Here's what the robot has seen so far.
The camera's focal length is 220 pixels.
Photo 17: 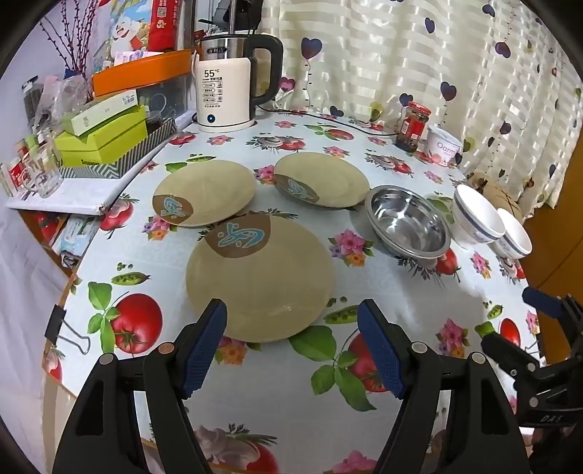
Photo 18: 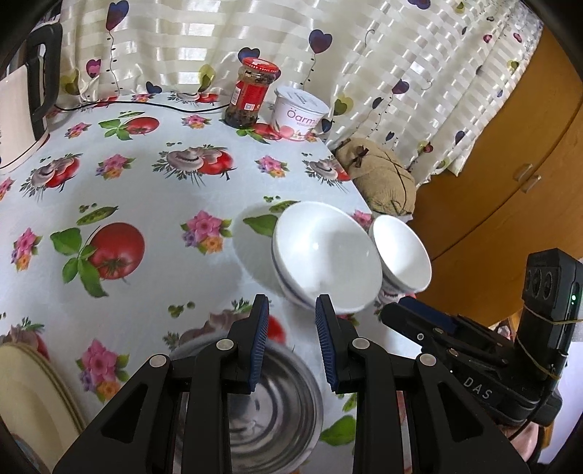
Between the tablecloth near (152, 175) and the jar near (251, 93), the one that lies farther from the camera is the jar.
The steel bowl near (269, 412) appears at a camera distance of 0.158 m.
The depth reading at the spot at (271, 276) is 0.237 m.
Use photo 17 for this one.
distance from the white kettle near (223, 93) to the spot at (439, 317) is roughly 0.541 m
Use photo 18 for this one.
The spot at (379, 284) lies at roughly 0.194 m from the camera.
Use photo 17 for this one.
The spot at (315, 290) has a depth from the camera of 0.216 m.
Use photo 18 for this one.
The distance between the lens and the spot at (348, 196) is 0.380 m.
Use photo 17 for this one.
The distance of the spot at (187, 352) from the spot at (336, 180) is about 0.331 m.
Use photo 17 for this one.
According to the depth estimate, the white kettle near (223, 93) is 0.381 m from the camera.
